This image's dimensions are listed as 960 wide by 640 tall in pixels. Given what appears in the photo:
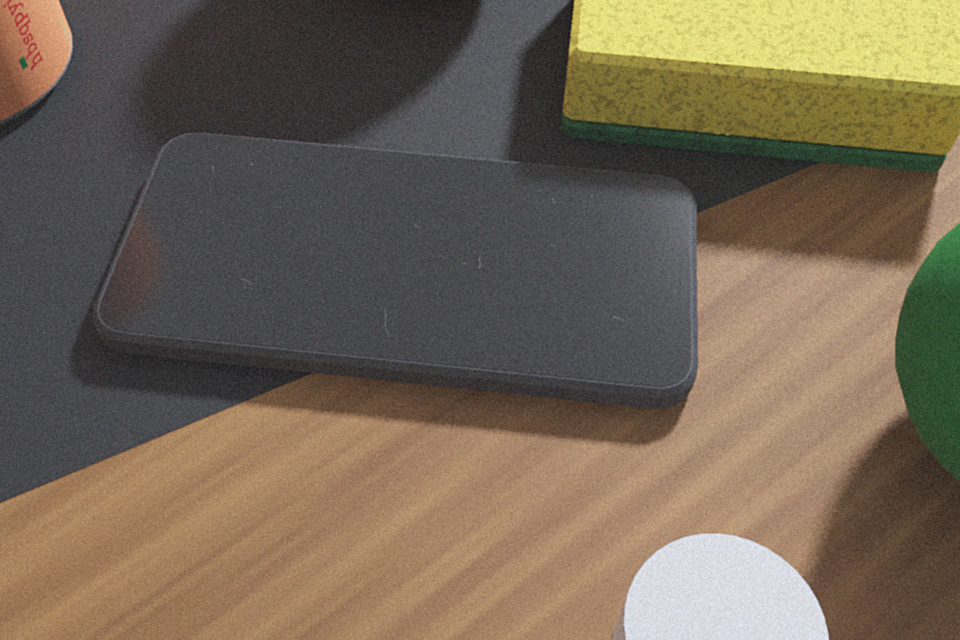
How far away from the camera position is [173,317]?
24.0 cm

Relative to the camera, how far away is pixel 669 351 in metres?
0.24

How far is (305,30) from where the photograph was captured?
31.4cm

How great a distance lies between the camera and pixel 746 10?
27.4 cm

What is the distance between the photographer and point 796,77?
26.1cm

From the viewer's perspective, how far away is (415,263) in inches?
9.85

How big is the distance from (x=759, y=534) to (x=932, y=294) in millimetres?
62

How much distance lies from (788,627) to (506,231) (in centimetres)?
11.8

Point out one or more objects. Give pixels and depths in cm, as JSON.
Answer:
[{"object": "phone", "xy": [410, 270], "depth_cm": 24.9}]

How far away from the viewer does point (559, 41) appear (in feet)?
1.02

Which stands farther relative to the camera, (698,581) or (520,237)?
(520,237)

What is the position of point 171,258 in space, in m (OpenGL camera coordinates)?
(-0.076, 0.015, -0.250)

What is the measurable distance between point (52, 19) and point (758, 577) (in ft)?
0.78

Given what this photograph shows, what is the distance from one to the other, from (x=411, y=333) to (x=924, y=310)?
111 millimetres

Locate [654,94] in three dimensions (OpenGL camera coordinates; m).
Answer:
(0.047, 0.060, -0.270)

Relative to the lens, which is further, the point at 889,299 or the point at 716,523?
the point at 889,299

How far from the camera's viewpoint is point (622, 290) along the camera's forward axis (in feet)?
0.81

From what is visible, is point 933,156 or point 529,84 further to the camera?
point 529,84
